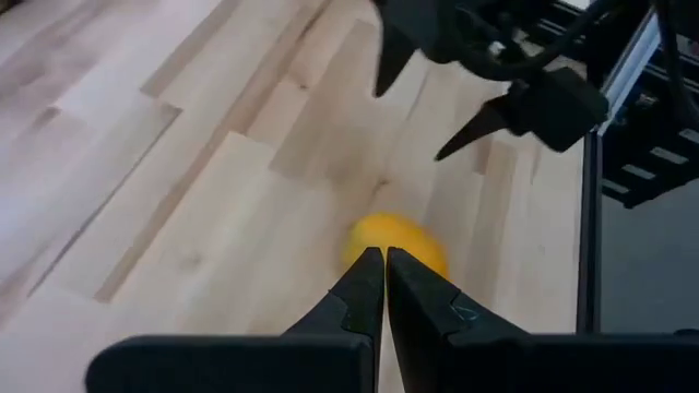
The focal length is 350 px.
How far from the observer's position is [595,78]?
417 mm

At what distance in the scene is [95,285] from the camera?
227 millimetres

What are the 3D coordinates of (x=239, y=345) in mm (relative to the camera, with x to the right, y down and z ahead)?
(-11, 15, 35)

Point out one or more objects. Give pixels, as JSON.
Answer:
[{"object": "fruit", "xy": [403, 240]}]

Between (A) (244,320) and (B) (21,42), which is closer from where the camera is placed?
(A) (244,320)

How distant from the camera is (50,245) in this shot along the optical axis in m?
0.232

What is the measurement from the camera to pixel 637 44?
35.4 centimetres

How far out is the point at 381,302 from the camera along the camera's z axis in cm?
7.3

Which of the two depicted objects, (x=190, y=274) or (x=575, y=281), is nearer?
(x=190, y=274)

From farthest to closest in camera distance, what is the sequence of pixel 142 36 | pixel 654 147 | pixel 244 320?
pixel 654 147 → pixel 142 36 → pixel 244 320

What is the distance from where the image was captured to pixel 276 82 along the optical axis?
0.327 meters

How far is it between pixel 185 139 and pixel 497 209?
270mm

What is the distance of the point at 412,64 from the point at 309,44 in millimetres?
108

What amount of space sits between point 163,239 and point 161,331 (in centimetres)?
6.2

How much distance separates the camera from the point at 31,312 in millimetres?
214

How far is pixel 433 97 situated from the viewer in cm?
35.6

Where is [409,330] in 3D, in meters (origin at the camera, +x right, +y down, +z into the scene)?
(0.012, 0.029, 0.077)

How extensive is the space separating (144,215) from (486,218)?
26.9cm
